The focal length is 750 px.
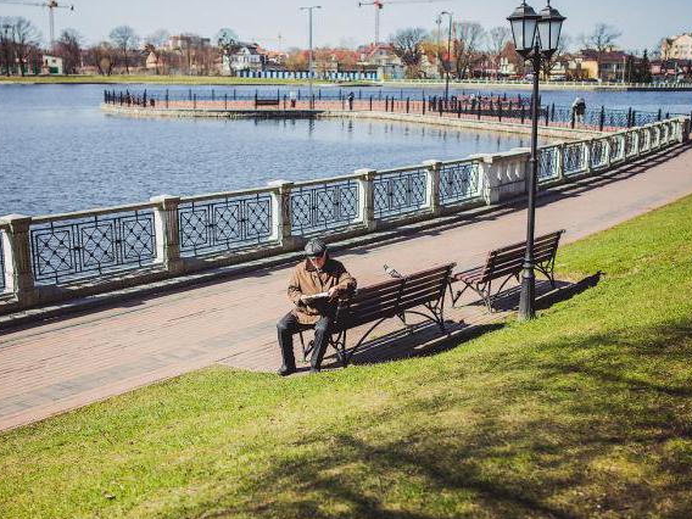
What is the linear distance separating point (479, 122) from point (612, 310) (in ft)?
158

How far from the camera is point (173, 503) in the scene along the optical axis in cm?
516

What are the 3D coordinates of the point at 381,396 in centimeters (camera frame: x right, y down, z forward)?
(34, 130, 713)

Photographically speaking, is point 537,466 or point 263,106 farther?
point 263,106

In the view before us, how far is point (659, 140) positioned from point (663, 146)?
2.05ft

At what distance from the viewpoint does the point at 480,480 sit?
4854 mm

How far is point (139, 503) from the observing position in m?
5.28

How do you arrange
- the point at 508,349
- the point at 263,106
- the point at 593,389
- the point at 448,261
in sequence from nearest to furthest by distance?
the point at 593,389
the point at 508,349
the point at 448,261
the point at 263,106

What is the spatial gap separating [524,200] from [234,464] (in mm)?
17836

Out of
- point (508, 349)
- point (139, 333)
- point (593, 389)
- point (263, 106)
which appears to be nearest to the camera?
point (593, 389)

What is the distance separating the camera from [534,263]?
431 inches

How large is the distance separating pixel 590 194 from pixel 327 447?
63.6 ft

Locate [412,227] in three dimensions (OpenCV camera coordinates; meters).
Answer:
(1.56, -0.76, 17.69)

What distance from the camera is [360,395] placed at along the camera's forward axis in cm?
730

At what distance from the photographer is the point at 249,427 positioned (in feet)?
22.1

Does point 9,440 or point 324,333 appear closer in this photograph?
point 9,440

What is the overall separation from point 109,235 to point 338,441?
60.4ft

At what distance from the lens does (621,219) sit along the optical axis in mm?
18714

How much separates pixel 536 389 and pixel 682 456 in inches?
63.4

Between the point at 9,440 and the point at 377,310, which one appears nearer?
the point at 9,440

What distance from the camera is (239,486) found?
527cm

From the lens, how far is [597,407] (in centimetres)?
589

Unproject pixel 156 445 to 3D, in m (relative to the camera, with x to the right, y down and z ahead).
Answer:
(-1.62, 1.59, 6.53)
